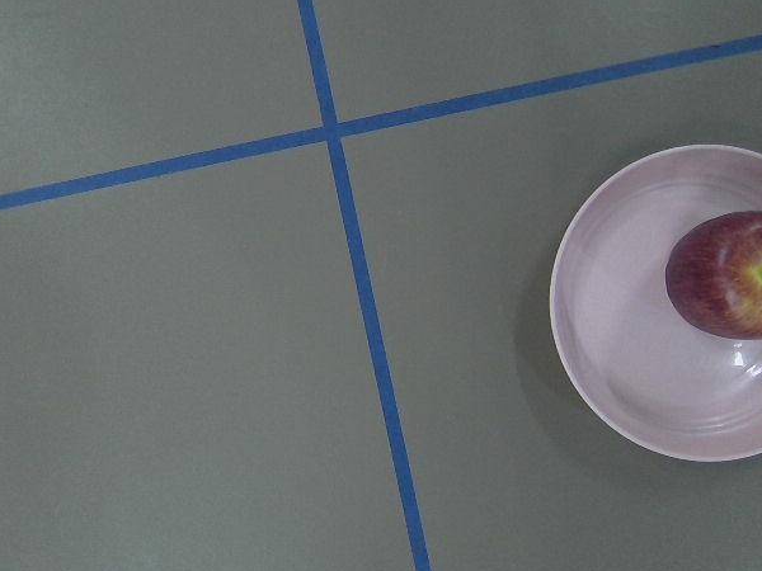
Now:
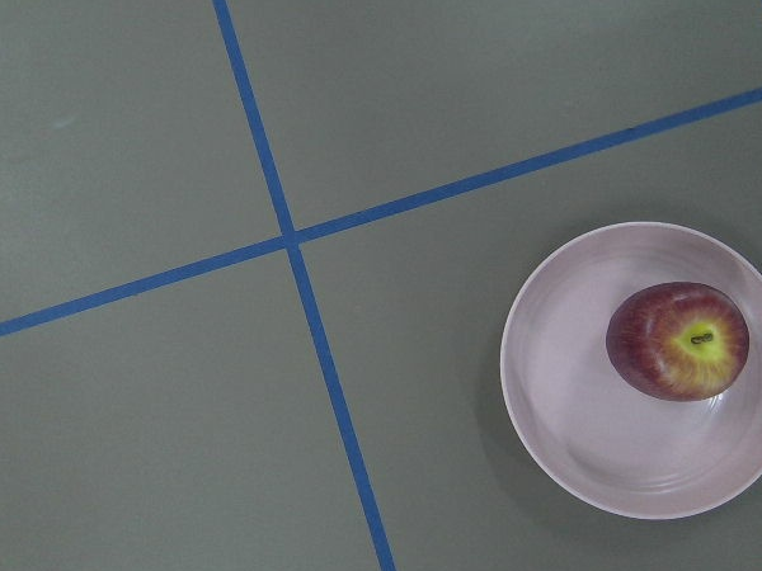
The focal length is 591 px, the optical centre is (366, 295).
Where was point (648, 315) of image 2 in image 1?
[724, 241]
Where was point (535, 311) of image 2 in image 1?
[591, 233]
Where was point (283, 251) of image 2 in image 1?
[324, 144]
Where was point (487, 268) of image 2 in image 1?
[543, 183]
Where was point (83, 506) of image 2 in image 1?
[87, 397]
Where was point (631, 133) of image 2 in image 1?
[716, 51]
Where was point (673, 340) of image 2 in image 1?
[750, 270]
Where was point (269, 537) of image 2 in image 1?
[284, 445]
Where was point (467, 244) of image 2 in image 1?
[525, 155]
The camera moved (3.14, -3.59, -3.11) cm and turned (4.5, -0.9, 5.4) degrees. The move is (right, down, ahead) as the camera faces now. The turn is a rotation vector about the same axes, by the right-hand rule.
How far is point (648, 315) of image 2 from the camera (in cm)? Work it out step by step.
Match in image 1: (724, 241)
Lens distortion: small
Corrected for the turn = (724, 241) rotated by (-4.5, 0.9, -5.4) degrees = (730, 253)
Parallax in x = 730 − 648 = 82 px
Pixels from centre = 730 − 366 = 364 px
Depth = (focal length × move right − pixels from centre × move ahead) ÷ parallax = (591 × 3.14 − 364 × (-3.11)) ÷ 82 = (1855.74 − (-1132.04)) ÷ 82 = 2987.78 ÷ 82 = 36.4 cm
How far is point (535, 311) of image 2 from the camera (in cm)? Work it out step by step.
Match in image 1: (591, 233)
Lens distortion: small
Corrected for the turn = (591, 233) rotated by (-4.5, 0.9, -5.4) degrees = (596, 258)
Parallax in x = 596 − 535 = 61 px
Pixels from centre = 596 − 366 = 230 px
Depth = (focal length × move right − pixels from centre × move ahead) ÷ parallax = (591 × 3.14 − 230 × (-3.11)) ÷ 61 = (1855.74 − (-715.3)) ÷ 61 = 2571.04 ÷ 61 = 42.1 cm
